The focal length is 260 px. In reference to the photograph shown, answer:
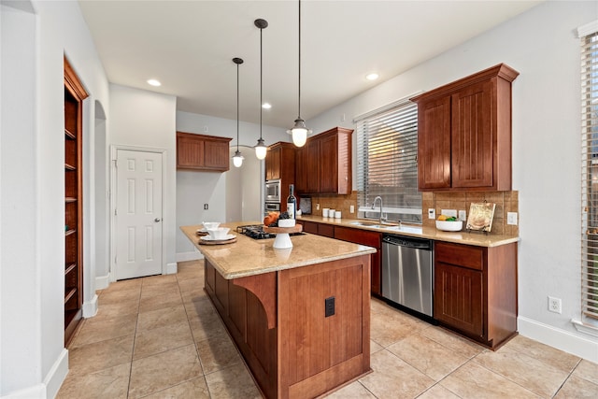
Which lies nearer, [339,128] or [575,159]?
[575,159]

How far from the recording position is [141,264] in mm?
4188

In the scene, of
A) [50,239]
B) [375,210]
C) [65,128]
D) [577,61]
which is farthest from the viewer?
[375,210]

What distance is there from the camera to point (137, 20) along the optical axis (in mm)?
2590

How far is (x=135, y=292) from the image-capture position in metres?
3.52

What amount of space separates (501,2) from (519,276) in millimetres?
2469

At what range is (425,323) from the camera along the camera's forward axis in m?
2.65

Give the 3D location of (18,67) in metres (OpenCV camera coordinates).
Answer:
(-1.57, -0.74, 1.47)

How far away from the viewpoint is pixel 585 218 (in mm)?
2066

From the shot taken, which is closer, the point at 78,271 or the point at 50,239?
the point at 50,239

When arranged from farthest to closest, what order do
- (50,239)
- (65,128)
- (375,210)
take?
(375,210) → (65,128) → (50,239)

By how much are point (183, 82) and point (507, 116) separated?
4.10 m

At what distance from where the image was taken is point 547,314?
2273mm

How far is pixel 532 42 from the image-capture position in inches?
93.8

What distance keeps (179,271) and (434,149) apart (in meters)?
4.29

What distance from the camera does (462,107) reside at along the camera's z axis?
2.58 m

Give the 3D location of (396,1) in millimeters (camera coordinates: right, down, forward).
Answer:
(859, -1744, 2314)

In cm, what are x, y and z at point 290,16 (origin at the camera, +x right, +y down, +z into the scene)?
(-9, -176, 253)

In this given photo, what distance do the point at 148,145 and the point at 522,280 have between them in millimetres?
5074

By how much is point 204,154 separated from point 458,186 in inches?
163

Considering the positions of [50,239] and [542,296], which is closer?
[50,239]

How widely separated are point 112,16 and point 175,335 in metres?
3.09

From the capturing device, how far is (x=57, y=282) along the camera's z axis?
1.85 metres
